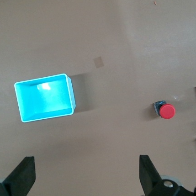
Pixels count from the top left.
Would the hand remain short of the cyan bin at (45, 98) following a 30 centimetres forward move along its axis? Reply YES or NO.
YES
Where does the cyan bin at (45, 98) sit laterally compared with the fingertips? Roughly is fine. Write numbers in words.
left by fifteen centimetres
